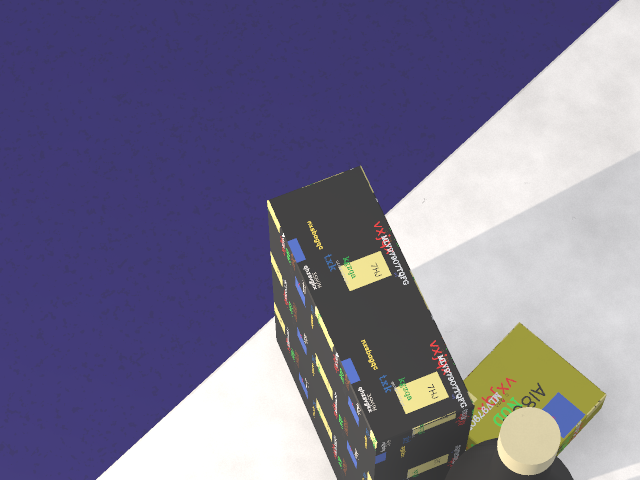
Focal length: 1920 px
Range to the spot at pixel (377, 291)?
106.9 cm

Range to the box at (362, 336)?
105.7 cm

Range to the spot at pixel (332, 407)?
114.6 cm

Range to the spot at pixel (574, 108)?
136.4 cm

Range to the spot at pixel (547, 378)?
124.9 cm

